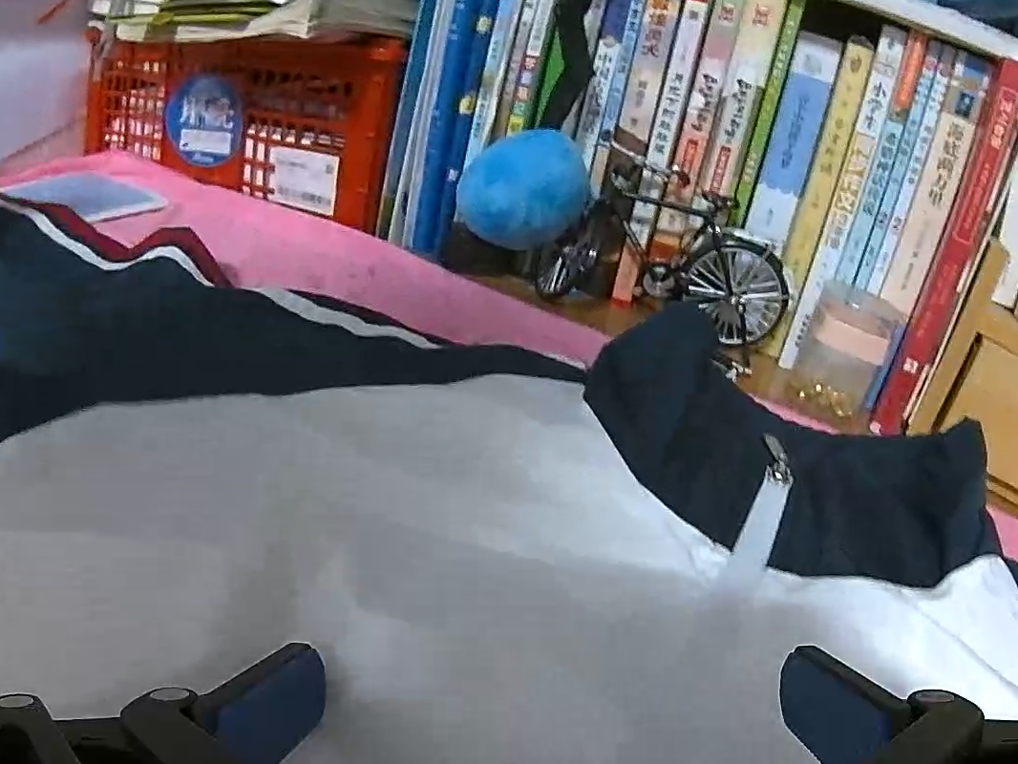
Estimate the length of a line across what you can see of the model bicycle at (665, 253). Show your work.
Real span ≈ 13.3 cm
Edges: (580, 221), (789, 300)
Span in the image = √((789 - 580)² + (300 - 221)²) = 223 px
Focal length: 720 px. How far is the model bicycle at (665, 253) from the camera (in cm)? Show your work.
Distance from the camera = focal length · real span / span in the image = 720 · 13.3 / 223 = 42.9 cm
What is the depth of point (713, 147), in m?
0.383
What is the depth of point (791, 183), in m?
0.387
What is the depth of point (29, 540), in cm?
16.1
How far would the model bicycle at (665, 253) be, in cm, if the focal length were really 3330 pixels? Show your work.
Distance from the camera = focal length · real span / span in the image = 3330 · 13.3 / 223 = 198.6 cm
